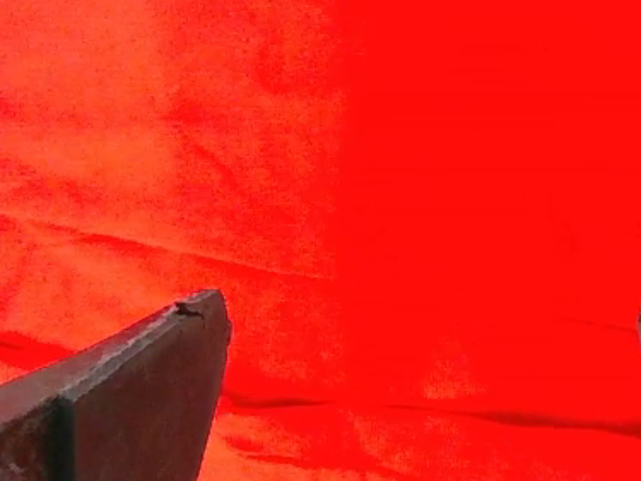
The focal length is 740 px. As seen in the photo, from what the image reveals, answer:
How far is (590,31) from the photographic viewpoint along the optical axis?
162 millimetres

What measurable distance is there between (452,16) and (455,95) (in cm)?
1.9

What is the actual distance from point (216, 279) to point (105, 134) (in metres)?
0.060

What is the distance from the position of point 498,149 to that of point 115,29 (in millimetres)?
130

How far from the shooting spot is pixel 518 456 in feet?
0.628

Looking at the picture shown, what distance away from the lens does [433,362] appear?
0.657ft

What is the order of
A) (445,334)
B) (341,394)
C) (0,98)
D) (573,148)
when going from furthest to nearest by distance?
(0,98) → (341,394) → (445,334) → (573,148)

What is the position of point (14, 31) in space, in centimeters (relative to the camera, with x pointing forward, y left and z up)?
(26.4, 10.1, 7.0)

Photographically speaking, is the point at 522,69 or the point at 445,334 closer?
the point at 522,69

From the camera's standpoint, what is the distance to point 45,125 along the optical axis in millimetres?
264

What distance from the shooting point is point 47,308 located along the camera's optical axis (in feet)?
0.920

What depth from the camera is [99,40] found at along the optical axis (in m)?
0.244

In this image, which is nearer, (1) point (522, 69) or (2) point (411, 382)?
(1) point (522, 69)

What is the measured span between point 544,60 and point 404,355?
0.088m

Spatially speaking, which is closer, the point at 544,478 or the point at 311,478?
the point at 544,478

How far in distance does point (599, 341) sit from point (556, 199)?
0.036 meters

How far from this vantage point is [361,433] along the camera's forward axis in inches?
8.57

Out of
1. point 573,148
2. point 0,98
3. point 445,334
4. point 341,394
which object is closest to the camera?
point 573,148

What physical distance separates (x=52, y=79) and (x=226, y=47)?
0.240 ft

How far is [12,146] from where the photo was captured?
0.900 ft

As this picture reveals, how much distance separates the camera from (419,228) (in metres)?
0.194

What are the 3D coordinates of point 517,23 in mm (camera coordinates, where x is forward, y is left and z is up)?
(170, -47, 52)

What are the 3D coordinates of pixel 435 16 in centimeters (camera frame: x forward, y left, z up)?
(18.2, -2.9, 5.6)
